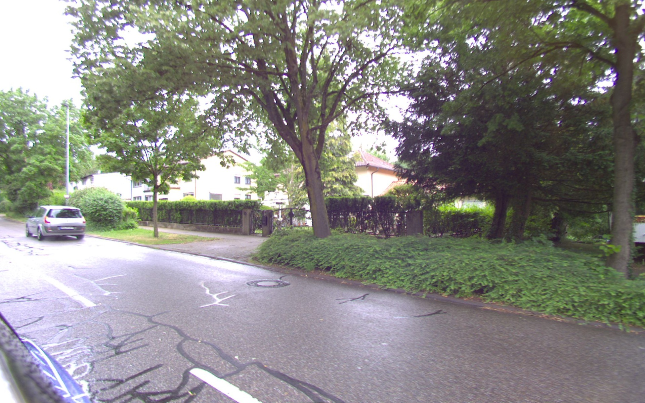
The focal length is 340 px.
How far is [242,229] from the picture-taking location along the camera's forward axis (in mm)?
17942

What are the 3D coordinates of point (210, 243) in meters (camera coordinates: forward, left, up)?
(15.15, 4.84, -1.90)

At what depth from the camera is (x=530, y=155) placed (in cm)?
932

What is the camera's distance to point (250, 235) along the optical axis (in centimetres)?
1776

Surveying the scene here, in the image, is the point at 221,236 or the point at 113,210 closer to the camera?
the point at 221,236

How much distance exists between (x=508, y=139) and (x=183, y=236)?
51.4 ft

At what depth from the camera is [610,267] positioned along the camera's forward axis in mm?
6008

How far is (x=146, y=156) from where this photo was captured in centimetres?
1717

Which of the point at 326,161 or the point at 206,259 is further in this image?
the point at 326,161

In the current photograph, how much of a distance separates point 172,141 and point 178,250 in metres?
4.08

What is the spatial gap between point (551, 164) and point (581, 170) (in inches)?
26.0

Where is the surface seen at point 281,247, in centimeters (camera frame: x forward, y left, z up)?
(969, 106, -132)

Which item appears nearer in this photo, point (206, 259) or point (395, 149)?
point (206, 259)

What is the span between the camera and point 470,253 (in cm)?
681

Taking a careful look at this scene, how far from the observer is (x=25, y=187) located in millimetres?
32556

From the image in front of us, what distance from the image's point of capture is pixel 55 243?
1438 cm

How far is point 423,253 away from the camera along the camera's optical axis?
727 centimetres

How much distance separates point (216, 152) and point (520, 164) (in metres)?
11.4

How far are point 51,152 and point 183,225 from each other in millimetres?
21129

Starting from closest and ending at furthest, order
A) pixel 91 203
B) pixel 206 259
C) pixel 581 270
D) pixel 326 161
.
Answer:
pixel 581 270 < pixel 206 259 < pixel 326 161 < pixel 91 203

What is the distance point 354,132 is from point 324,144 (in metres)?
3.43

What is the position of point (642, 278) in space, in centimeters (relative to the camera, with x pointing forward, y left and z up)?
(569, -551, -129)

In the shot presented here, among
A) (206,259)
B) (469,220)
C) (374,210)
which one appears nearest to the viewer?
(206,259)
